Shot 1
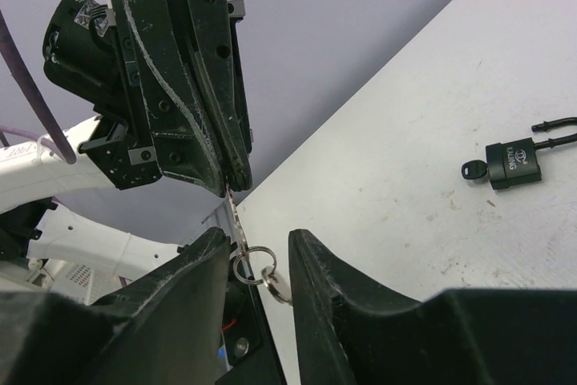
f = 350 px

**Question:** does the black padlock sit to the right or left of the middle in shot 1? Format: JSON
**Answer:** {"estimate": "right"}

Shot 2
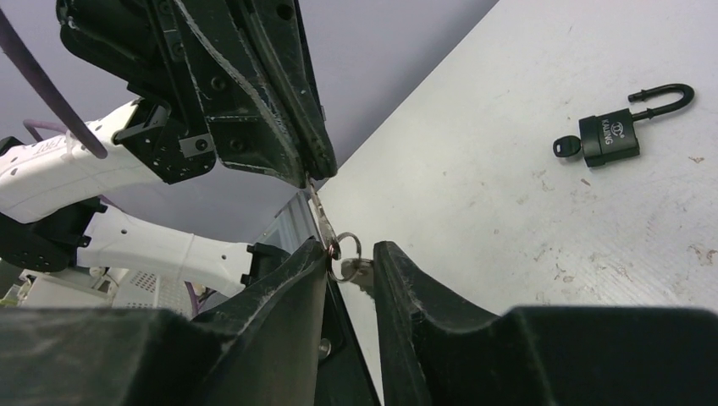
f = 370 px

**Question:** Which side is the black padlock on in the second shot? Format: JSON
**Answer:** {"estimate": "right"}

